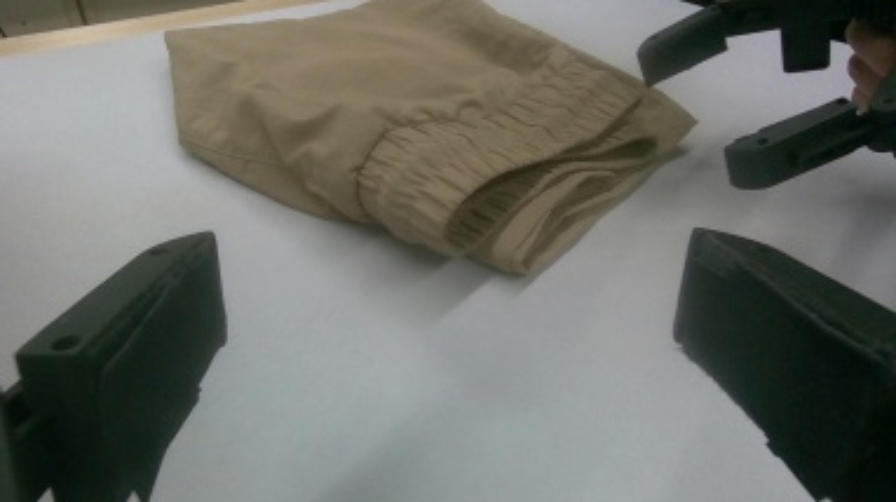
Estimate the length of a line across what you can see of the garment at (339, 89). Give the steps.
Actual size ≈ 29.2 cm
Edges: (164, 38), (643, 180)
Size in pixels = √((643 - 164)² + (180 - 38)²) = 500 px
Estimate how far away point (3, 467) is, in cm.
4.7
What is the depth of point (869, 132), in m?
0.179
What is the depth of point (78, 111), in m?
0.287
